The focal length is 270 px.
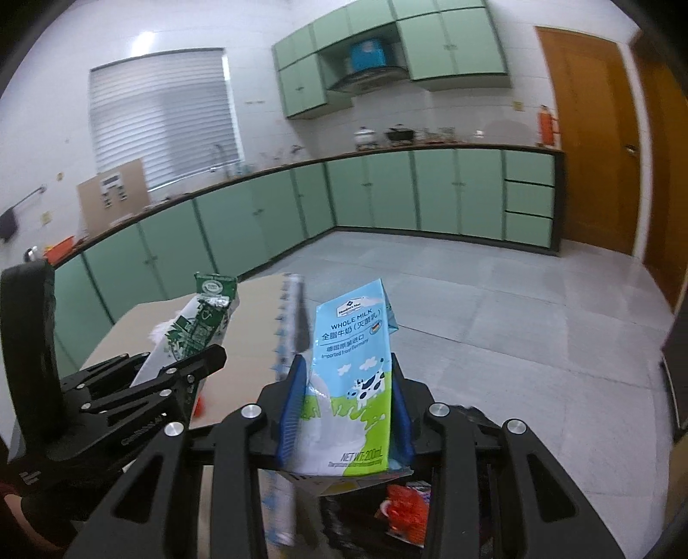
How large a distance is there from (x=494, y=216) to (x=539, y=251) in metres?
0.443

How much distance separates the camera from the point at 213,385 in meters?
0.316

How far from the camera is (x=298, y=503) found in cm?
18.5

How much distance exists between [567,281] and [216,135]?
3.051 meters

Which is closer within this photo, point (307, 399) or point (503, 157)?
point (307, 399)

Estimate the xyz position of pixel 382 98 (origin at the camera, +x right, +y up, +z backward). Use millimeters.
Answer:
(398, 2017, -2175)

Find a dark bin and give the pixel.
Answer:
[473,419]

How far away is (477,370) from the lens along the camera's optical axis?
0.866m

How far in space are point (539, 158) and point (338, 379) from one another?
1.989 metres

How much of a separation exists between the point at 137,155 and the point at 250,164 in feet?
3.863

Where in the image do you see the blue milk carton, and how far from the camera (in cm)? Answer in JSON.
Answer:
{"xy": [350, 378], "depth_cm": 11.0}

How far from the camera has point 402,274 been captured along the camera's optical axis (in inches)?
63.84

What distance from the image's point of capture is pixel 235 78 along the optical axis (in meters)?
1.876

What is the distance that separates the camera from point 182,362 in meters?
0.136

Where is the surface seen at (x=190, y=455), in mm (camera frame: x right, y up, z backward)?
(-49, -52, -62)

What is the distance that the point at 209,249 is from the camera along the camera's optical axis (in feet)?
5.624

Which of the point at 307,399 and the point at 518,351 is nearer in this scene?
the point at 307,399

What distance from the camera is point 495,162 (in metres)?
1.481

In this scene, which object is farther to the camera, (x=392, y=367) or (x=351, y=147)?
(x=351, y=147)
